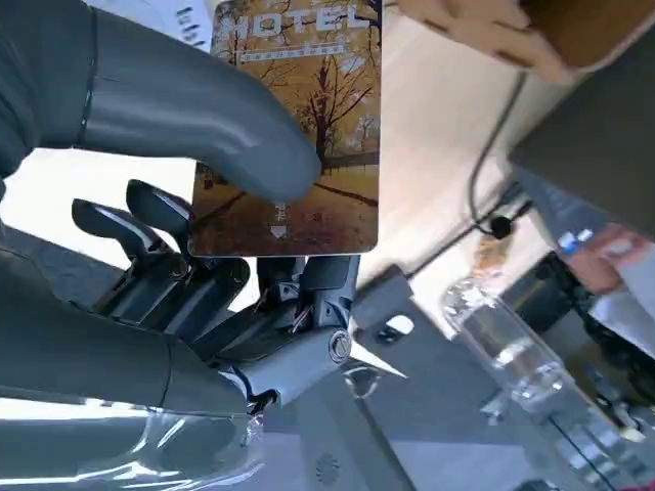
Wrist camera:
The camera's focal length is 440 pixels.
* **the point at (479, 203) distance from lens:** 45.7 centimetres.
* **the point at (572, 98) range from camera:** 39.6 centimetres.
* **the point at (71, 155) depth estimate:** 24.0 centimetres.
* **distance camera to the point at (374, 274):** 45.3 centimetres.
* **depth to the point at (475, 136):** 39.6 centimetres.
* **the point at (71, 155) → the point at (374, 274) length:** 29.6 centimetres.
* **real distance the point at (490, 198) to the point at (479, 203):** 1.4 centimetres.
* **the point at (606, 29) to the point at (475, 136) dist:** 20.1 centimetres.
